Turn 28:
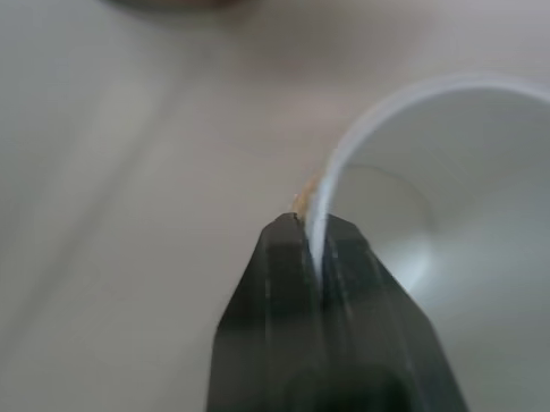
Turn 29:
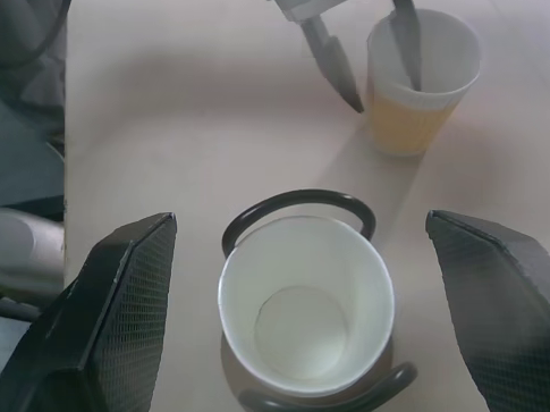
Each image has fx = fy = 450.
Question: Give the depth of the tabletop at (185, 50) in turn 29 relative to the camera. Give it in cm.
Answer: I'd estimate 38.7cm.

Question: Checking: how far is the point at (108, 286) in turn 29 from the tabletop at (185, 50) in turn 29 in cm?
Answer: Approximately 35.7cm.

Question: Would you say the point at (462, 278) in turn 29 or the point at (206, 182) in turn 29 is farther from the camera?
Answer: Probably the point at (206, 182) in turn 29.

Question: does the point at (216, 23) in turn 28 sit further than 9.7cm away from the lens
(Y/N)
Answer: Y

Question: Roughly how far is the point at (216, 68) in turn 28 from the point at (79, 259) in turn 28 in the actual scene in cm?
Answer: Looks like 8.4cm.

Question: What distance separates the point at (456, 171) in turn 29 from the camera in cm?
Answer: The point at (456, 171) in turn 29 sits about 33.7cm away.

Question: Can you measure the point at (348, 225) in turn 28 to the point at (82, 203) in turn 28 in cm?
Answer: That's roughly 11.1cm.

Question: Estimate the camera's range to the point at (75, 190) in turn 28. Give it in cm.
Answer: The point at (75, 190) in turn 28 sits about 15.5cm away.

